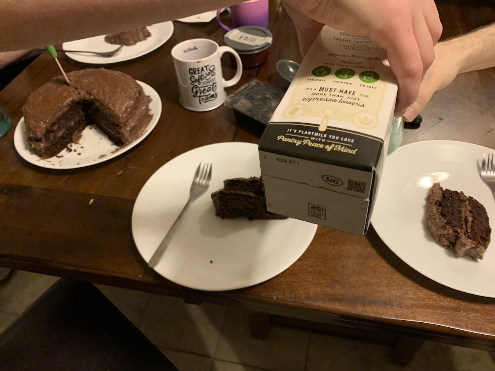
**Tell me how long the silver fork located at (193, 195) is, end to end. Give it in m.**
0.161

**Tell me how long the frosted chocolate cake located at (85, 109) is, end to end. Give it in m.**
0.206

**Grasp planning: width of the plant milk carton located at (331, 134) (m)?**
0.098

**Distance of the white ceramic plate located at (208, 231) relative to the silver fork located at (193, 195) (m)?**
0.059

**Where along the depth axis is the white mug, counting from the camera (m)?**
0.622

